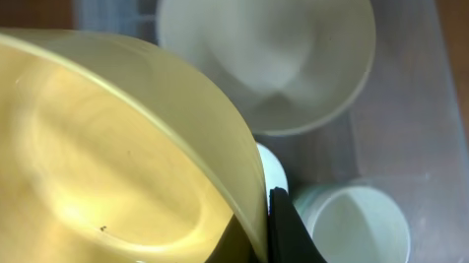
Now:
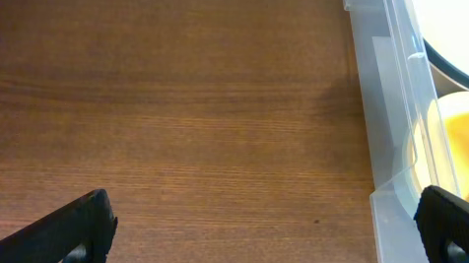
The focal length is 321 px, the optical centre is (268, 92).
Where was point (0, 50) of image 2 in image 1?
out of view
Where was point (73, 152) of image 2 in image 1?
out of view
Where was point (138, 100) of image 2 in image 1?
out of view
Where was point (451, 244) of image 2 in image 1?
on the gripper
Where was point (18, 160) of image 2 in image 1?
out of view
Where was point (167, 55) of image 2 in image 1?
out of view
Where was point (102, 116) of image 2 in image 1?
out of view
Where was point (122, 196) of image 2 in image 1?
out of view
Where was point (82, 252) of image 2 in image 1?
on the gripper
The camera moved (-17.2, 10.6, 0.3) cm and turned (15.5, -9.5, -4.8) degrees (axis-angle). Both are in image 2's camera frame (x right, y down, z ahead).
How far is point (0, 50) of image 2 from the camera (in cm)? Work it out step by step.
Match in image 1: out of view, so can't triangulate
Depth by eye ≈ 31.5 cm
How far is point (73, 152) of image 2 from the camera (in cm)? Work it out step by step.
Match in image 1: out of view, so can't triangulate
Depth by eye ≈ 27.9 cm
